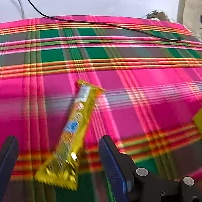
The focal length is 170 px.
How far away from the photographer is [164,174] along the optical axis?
0.551 ft

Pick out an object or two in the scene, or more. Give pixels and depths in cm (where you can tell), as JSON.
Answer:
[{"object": "long yellow snack bar", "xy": [72, 134], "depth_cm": 15.4}, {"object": "black cable", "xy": [89, 22]}]

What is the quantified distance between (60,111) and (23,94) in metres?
0.055

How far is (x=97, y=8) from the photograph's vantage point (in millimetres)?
538

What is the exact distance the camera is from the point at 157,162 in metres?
0.176

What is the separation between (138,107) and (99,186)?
113mm

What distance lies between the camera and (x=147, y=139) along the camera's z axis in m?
0.192

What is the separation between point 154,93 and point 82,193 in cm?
17.0

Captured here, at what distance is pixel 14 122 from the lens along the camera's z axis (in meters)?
0.172

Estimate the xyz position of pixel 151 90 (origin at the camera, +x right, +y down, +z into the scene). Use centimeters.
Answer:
(7.7, -1.5, 24.8)

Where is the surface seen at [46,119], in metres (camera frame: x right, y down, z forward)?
(-0.061, 0.022, 0.183)

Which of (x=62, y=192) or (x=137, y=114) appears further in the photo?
(x=137, y=114)

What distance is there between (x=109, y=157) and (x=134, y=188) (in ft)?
0.095

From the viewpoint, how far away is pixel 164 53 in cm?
33.1

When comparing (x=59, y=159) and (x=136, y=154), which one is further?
(x=136, y=154)

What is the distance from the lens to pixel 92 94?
0.629ft

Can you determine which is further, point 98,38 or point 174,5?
point 174,5

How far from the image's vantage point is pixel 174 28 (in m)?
0.448
